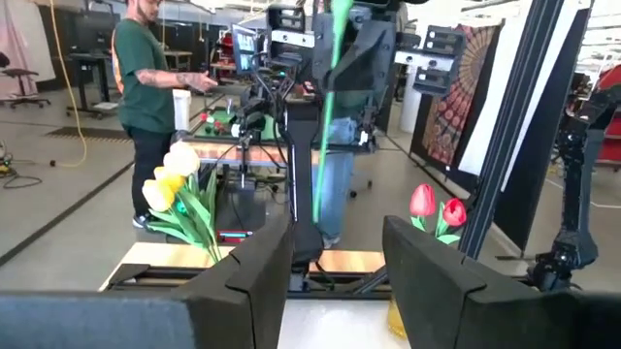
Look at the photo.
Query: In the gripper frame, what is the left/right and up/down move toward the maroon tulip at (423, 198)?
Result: right 16.3cm, then down 14.4cm
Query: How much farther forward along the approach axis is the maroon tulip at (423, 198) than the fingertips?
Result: 35.7cm
